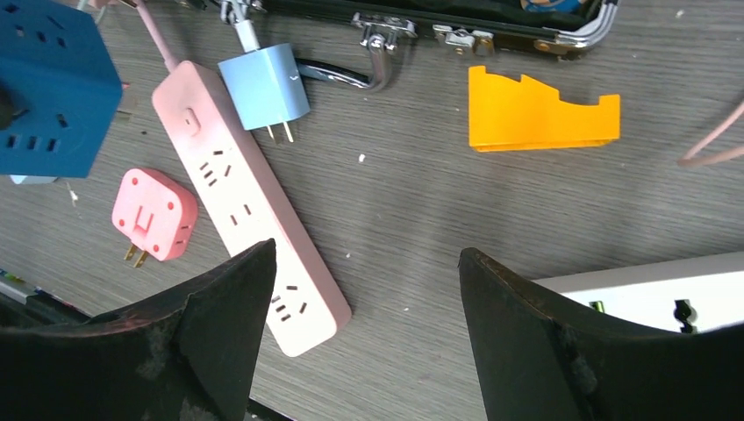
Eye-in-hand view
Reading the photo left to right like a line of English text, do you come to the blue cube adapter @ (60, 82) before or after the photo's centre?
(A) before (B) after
A
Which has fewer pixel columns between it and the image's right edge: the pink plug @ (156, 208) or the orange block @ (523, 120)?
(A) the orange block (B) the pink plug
A
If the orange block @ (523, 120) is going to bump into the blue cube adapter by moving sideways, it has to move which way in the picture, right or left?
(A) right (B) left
B
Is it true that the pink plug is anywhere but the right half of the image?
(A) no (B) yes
B
